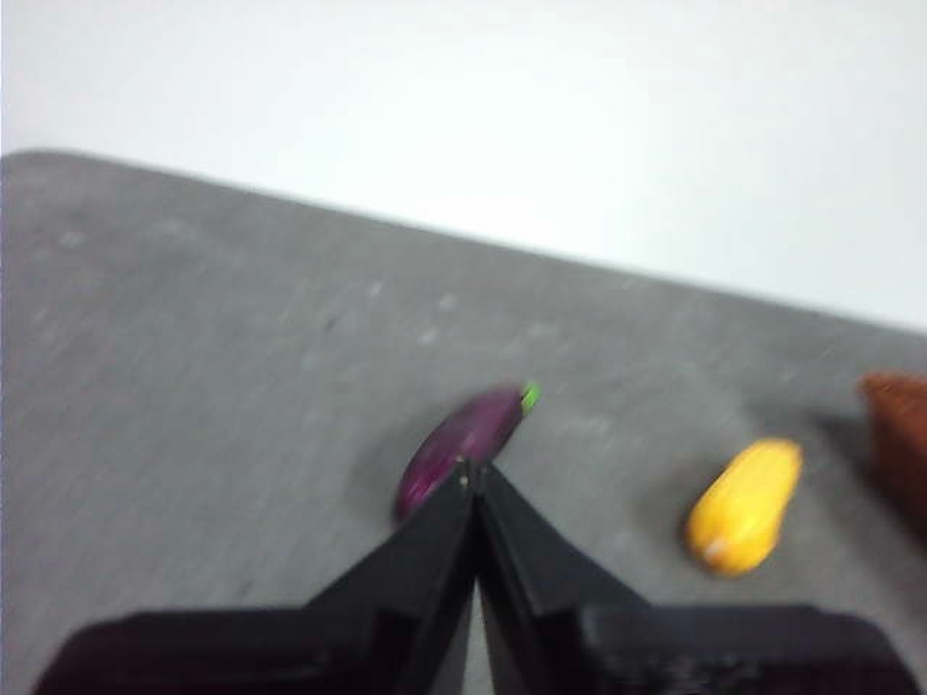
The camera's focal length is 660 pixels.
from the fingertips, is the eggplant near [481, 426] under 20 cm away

no

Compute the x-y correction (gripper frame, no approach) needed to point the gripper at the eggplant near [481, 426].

0.4 cm to the right and 10.0 cm down

